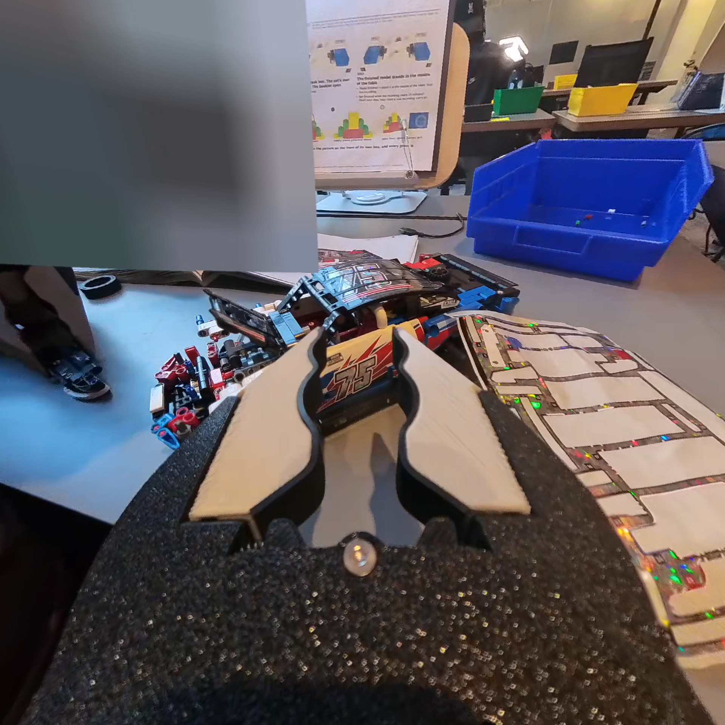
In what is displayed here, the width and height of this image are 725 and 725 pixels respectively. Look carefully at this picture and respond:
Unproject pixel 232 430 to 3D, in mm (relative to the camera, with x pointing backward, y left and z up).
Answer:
(-81, 35, -18)

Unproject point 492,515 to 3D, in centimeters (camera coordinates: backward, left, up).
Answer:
(-6.3, -2.7, -3.1)

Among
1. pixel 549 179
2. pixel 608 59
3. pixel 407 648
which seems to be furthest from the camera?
pixel 608 59

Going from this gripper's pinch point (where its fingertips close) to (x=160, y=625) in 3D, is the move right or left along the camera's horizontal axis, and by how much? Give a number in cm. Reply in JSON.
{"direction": "left", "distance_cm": 2.9}

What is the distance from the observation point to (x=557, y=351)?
0.225 metres

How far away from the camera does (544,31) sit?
13.304 feet

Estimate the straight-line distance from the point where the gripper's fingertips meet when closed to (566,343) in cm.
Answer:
17.6

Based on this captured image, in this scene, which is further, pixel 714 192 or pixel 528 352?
pixel 714 192

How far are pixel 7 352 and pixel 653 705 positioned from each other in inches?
16.12

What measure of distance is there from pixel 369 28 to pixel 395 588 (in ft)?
2.408

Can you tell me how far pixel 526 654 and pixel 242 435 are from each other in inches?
2.72

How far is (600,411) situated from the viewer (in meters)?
0.186

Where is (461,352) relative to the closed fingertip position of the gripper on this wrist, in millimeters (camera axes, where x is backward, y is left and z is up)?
(-91, -80, -6)

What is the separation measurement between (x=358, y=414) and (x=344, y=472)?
4.3 cm

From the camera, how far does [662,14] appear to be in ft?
12.996

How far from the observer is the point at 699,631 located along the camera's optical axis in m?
0.117

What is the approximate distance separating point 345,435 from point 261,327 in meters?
0.095

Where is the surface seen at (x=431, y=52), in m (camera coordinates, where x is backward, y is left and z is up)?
(-0.483, -0.110, 0.492)

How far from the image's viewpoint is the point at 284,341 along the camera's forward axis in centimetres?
21.2

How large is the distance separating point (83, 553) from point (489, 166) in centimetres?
54.1

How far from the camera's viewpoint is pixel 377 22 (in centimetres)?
49.3

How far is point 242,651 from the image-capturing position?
0.041 m

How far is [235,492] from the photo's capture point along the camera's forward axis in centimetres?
6.6

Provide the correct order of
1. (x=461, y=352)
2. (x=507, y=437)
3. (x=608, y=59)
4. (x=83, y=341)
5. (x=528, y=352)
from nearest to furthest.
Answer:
(x=507, y=437) → (x=528, y=352) → (x=461, y=352) → (x=83, y=341) → (x=608, y=59)

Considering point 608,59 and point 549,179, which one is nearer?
point 549,179

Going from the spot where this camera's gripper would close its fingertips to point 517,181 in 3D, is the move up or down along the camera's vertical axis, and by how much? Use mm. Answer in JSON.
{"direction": "up", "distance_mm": 274}

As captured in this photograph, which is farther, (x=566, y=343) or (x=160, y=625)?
(x=566, y=343)
